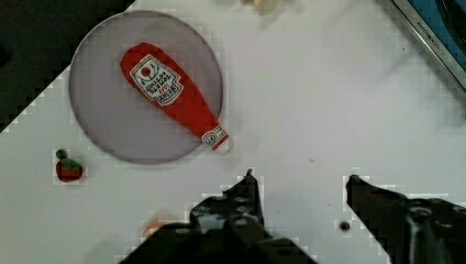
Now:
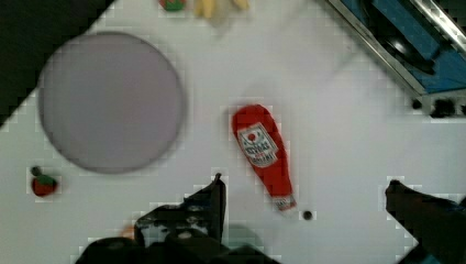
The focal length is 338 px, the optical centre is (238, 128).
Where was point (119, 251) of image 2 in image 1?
on the gripper
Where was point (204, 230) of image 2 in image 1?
on the gripper
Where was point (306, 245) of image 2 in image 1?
hidden
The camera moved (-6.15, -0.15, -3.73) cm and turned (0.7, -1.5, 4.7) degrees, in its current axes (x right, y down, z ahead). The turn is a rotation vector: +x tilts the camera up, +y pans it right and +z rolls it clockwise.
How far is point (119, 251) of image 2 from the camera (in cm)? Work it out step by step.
In image 1: it moves with the camera, so can't triangulate
Depth ≈ 9.3 cm
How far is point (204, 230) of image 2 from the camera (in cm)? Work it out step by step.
In image 1: it moves with the camera, so can't triangulate
Depth ≈ 10.9 cm
